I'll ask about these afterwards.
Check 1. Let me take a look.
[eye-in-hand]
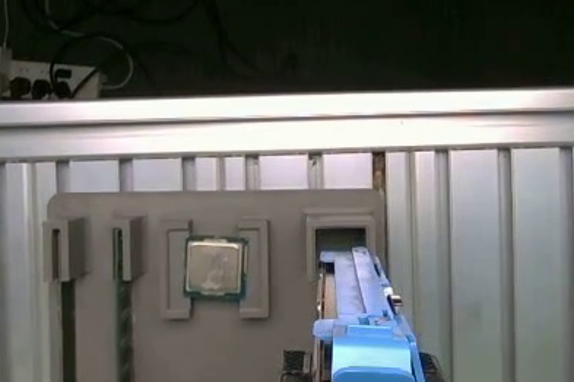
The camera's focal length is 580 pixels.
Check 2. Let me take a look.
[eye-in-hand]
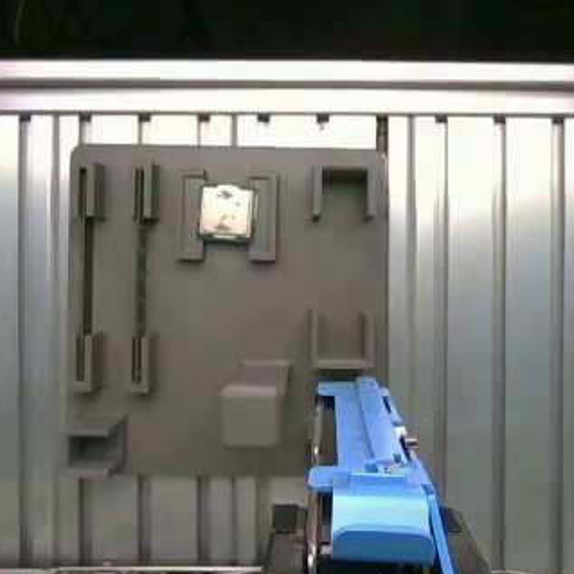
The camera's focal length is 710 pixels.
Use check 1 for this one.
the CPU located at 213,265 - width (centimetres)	4
